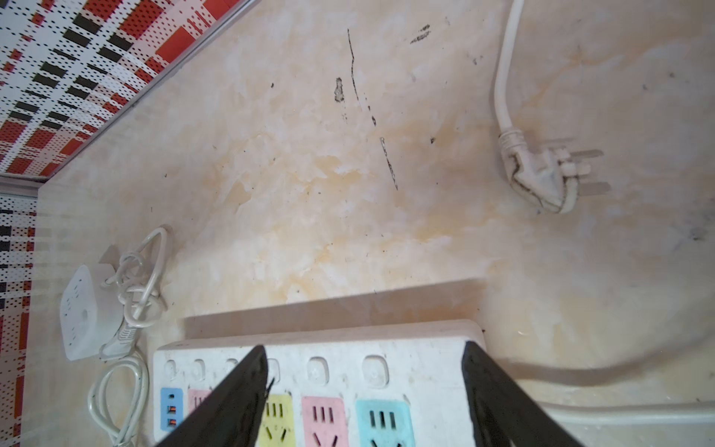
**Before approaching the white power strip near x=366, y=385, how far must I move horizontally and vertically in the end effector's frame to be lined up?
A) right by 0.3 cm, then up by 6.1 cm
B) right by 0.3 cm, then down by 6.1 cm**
B)

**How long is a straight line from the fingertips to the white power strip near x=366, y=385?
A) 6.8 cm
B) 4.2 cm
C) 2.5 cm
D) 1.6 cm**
A)

